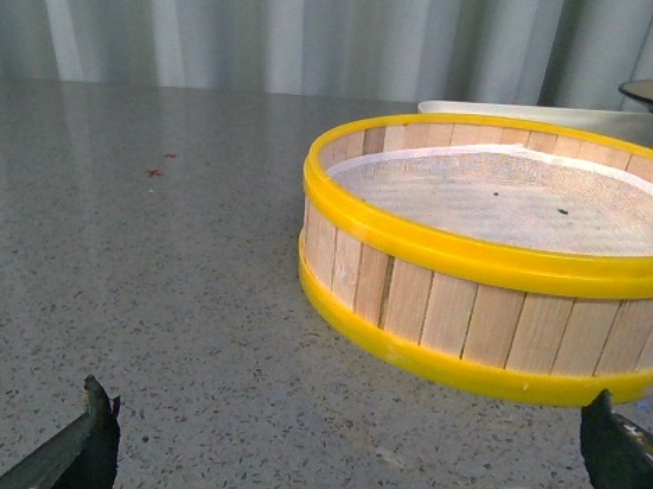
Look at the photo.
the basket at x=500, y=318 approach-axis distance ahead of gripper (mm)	103
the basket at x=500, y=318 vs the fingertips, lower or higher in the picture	higher
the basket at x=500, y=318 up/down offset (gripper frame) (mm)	40 down
